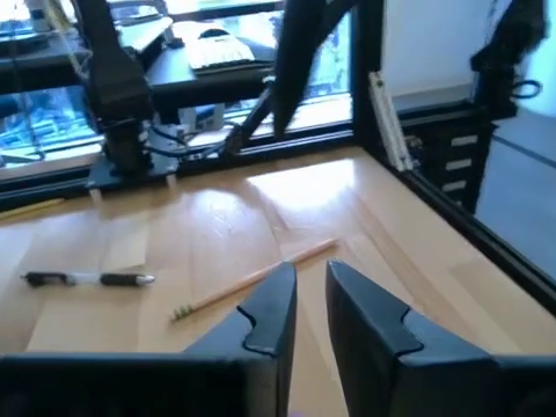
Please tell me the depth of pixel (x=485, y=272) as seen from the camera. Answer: Maybe 343 millimeters.
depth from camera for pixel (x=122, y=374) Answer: Depth: 36 millimeters.
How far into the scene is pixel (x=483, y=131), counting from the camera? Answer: About 642 millimeters.
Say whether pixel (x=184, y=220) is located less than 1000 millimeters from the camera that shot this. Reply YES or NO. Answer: YES.
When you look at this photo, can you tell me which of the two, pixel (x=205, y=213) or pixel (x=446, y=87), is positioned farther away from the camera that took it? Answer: Looks like pixel (x=446, y=87).
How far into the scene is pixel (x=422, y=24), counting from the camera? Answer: Roughly 3091 millimeters from the viewpoint.
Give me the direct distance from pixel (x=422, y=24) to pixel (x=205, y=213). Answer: About 3286 millimeters apart.
